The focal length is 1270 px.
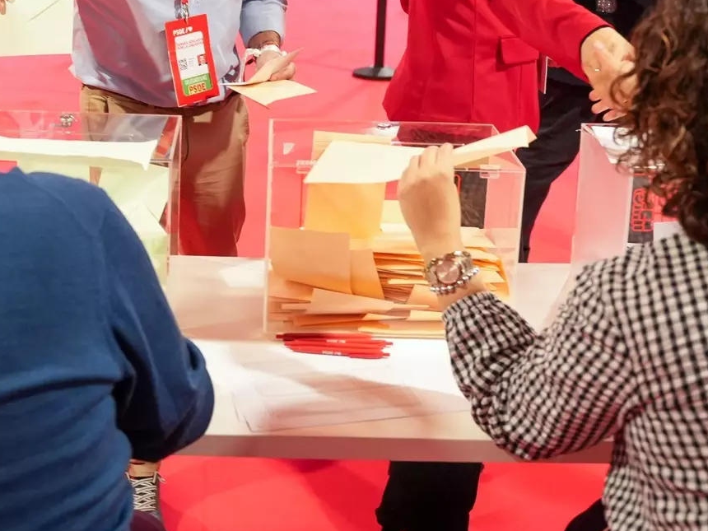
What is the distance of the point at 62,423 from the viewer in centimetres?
115

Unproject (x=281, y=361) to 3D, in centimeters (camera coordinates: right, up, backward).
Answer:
(-10, -13, -179)

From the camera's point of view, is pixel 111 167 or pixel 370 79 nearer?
pixel 111 167

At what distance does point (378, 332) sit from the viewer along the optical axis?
6.12 ft

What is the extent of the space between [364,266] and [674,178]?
2.13 ft

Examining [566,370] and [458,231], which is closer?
[566,370]

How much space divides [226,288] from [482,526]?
952 millimetres

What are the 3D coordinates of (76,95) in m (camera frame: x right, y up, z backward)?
(-1.45, 0.88, -6.52)

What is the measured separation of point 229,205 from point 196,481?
2.03 ft

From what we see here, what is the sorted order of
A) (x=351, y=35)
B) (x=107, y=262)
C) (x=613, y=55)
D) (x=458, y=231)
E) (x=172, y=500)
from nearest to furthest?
(x=107, y=262), (x=458, y=231), (x=613, y=55), (x=172, y=500), (x=351, y=35)

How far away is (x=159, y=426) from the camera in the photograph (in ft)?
4.39

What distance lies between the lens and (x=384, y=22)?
22.0 feet

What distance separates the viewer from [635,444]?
4.29ft

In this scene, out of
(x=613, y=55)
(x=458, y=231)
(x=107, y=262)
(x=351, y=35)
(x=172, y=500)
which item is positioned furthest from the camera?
(x=351, y=35)

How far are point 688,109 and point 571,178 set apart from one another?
12.5 feet

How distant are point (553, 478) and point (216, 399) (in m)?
1.45

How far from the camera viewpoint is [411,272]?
1.86 meters

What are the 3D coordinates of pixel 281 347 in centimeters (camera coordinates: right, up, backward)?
(-11, -12, -184)

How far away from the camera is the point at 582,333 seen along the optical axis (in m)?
1.29

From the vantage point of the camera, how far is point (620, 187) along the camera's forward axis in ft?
6.14

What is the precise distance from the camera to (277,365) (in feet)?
5.82

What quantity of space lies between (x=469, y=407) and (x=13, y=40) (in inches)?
37.5

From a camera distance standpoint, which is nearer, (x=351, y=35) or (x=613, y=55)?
(x=613, y=55)
